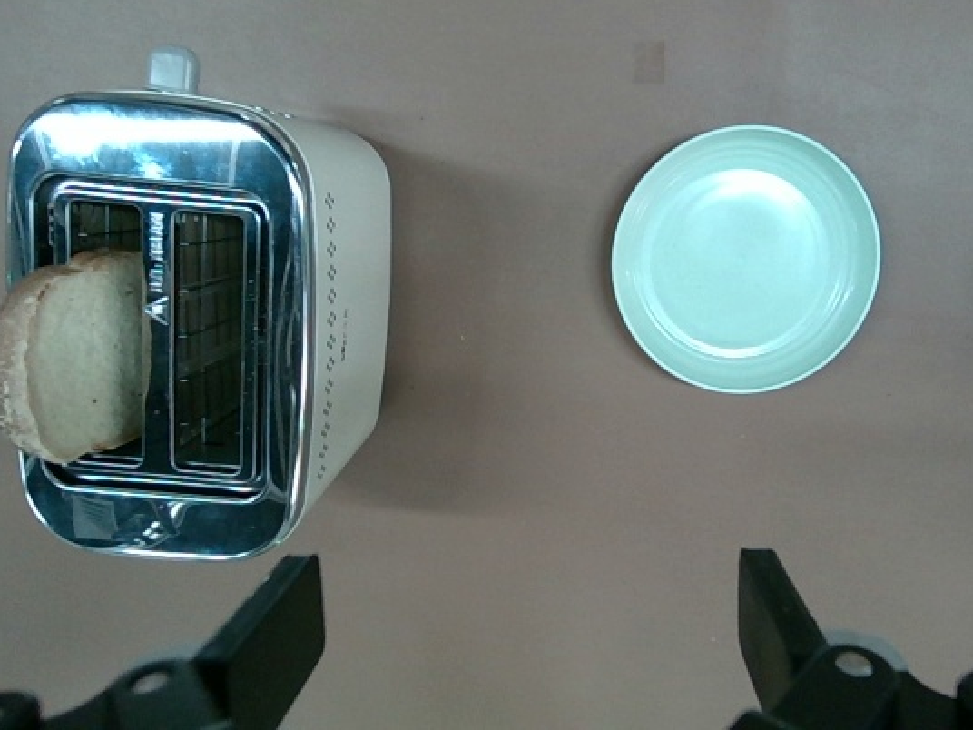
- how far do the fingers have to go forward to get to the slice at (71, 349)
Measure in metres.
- 0.179 metres forward.
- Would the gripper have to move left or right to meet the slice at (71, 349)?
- Confirmed: left.
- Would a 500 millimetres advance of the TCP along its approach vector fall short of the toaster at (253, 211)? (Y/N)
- N
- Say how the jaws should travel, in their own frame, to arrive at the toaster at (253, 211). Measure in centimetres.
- In the gripper's own frame, the offset from the fingertips to the toaster at (253, 211) is 15.3 centimetres to the left, 9.1 centimetres up and 19.4 centimetres forward.
